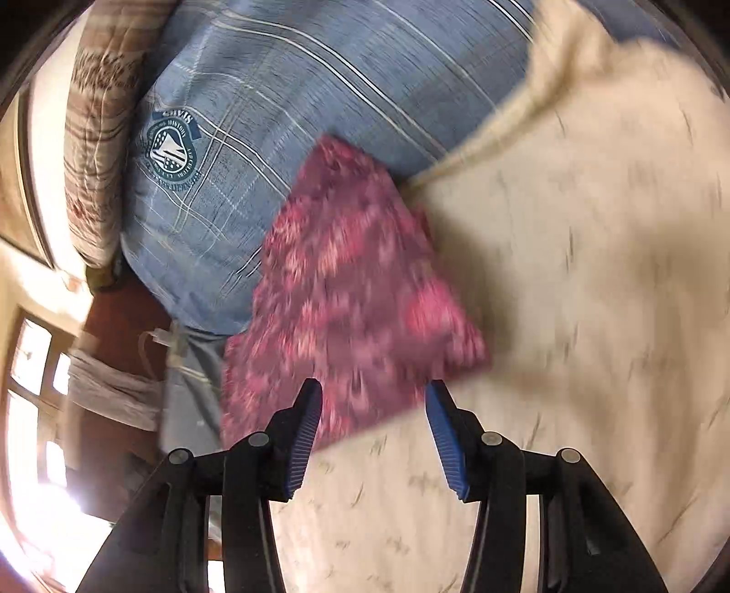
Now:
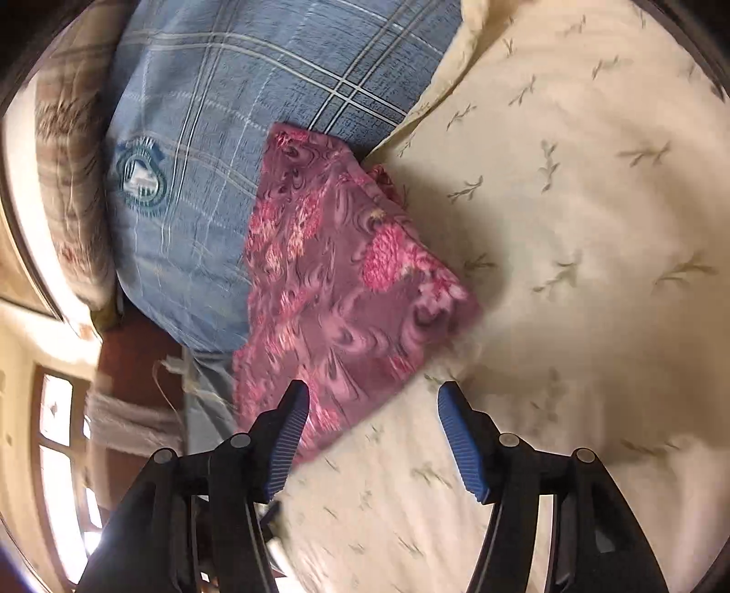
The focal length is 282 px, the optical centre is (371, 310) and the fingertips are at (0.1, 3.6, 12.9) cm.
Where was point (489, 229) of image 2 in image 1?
[508, 292]
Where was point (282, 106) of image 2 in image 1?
[333, 119]
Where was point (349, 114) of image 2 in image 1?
[396, 142]
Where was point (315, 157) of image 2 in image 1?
[354, 176]
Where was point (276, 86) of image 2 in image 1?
[332, 97]
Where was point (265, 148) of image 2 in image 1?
[308, 154]
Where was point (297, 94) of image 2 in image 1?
[350, 110]
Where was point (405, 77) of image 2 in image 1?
[456, 120]
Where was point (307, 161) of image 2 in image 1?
[347, 178]
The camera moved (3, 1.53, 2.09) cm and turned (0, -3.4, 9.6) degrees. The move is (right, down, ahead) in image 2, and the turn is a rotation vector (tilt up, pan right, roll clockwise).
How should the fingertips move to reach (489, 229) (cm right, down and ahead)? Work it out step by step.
Match in image 1: (508, 292)
Lens distortion: small
Without the rotation = (508, 292) rotated by (0, 3.4, -9.6) degrees = (524, 267)
Parallax in y = 267 − 229 = 38 px
Pixels from centre = 267 − 310 = -43 px
Depth = (focal length × move down − pixels from centre × move ahead) ÷ parallax = (282 × 1.53 − (-43) × 2.09) ÷ 38 = (431.46 − (-89.87)) ÷ 38 = 521.33 ÷ 38 = 13.7 cm
Right of the camera ≈ 6.3 cm
Down from the camera ≈ -4.4 cm
Offset = (right, down, depth) − fingertips = (6.3, -4.4, 13.7) − (0.1, 3.6, 12.9) = (6.2, -8.0, 0.8) cm
Is that point where the fingertips would close? no
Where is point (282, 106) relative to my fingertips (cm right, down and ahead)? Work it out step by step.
Match in image 1: (333, 119)
Lens distortion: too large to triangulate
Depth ≈ 19.6 cm
Right of the camera ≈ -8.1 cm
Down from the camera ≈ -18.6 cm
Offset = (right, down, depth) − fingertips = (-8.1, -18.6, 19.6) − (0.1, 3.6, 12.9) = (-8.2, -22.2, 6.7) cm
Is that point where the fingertips would close? no
